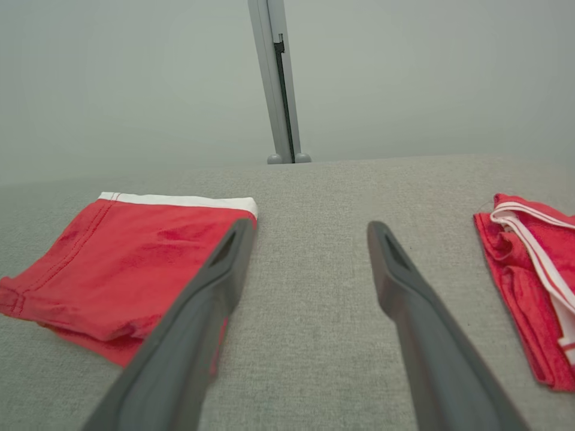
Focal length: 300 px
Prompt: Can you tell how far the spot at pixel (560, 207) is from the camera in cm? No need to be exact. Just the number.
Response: 28

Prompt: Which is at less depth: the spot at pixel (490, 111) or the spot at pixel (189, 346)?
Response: spot at pixel (189, 346)

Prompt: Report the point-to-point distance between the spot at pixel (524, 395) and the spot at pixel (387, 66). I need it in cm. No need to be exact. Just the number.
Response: 59

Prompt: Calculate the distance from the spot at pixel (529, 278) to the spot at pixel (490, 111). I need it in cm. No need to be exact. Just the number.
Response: 54

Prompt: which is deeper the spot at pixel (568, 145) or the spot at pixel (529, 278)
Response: spot at pixel (568, 145)

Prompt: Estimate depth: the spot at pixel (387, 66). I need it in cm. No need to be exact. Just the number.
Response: 58

